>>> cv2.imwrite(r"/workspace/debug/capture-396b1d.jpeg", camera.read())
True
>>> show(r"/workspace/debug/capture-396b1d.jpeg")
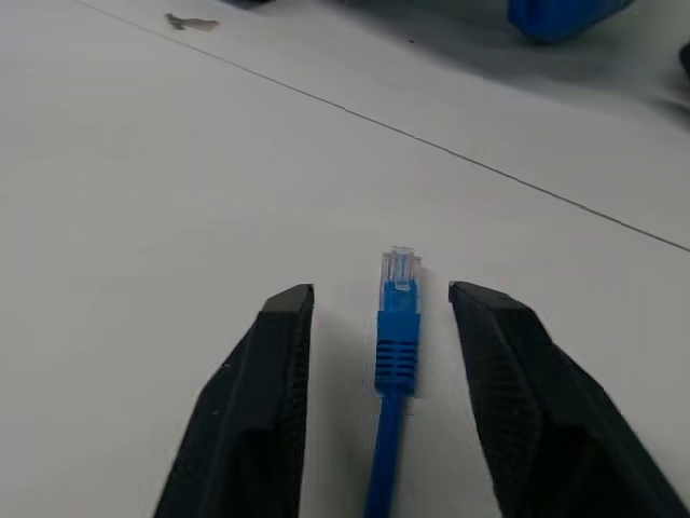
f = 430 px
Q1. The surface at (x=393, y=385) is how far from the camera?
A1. 4.0 inches

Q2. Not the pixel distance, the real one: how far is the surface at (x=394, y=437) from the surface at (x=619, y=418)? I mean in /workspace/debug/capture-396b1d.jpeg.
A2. 1.8 inches

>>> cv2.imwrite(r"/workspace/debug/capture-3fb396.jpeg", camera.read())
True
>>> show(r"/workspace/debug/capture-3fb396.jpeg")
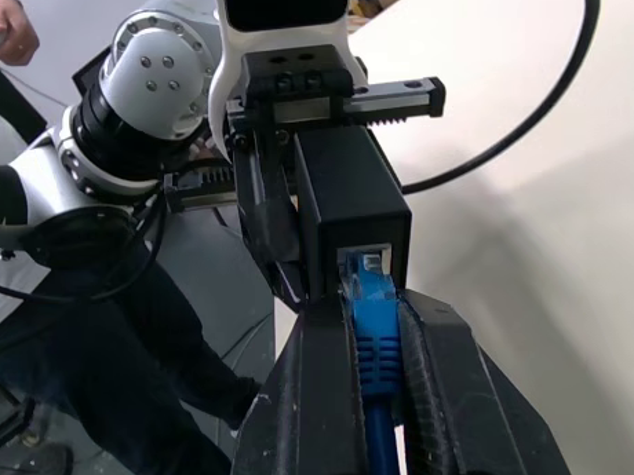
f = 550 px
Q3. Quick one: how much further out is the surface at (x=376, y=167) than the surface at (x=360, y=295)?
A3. 1.7 inches

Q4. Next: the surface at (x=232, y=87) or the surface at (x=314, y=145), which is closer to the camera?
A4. the surface at (x=314, y=145)

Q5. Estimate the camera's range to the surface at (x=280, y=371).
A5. 2.8 inches

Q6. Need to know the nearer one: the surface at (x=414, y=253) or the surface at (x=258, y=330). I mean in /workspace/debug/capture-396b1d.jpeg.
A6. the surface at (x=258, y=330)

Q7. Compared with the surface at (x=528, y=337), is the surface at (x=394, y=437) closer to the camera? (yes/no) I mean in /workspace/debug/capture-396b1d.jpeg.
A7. no

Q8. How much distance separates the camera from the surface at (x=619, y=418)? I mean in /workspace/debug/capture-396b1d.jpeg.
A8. 2.6 inches

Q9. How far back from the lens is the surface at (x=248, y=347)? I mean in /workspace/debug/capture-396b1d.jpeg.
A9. 2.8 inches

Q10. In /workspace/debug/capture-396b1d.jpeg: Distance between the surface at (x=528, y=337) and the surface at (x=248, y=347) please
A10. 1.9 inches

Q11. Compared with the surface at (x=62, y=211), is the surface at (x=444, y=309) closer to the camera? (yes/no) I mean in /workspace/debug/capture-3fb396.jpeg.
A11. yes

